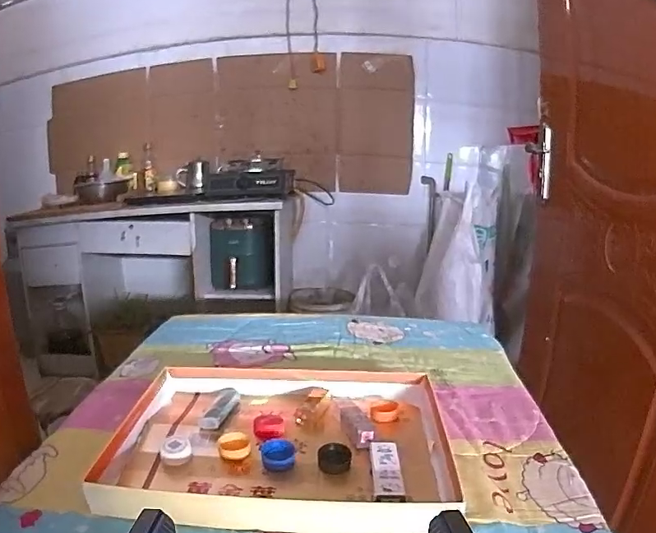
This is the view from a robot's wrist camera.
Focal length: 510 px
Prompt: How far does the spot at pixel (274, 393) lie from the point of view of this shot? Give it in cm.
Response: Its depth is about 55.4 cm.

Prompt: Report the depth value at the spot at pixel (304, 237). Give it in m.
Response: Somewhere near 2.352 m.

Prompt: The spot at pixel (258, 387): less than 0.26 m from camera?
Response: No

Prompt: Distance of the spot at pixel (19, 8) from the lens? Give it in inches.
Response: 87.2 in.

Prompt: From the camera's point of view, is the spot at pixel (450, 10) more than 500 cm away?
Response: No

